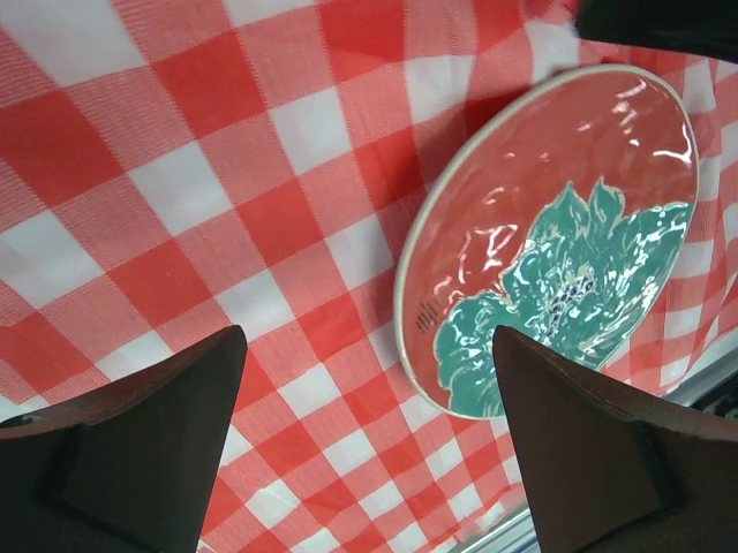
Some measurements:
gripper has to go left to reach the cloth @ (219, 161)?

yes

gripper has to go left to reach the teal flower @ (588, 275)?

no

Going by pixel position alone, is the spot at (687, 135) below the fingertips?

no

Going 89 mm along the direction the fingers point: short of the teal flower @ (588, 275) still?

yes

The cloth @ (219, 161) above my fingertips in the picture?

yes

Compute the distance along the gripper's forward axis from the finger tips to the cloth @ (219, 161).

6.7 cm

